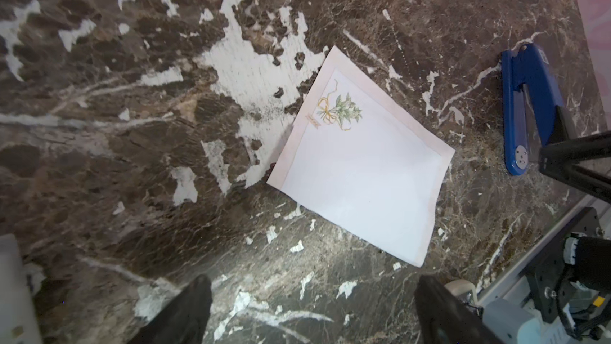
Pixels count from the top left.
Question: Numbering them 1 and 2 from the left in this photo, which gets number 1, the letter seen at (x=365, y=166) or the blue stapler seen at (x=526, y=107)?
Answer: the letter

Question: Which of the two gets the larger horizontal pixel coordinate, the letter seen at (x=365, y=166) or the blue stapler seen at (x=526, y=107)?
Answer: the blue stapler

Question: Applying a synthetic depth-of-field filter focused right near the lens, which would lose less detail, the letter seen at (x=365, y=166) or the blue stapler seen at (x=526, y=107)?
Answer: the letter

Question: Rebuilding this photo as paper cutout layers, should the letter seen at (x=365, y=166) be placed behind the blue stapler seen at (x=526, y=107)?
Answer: no

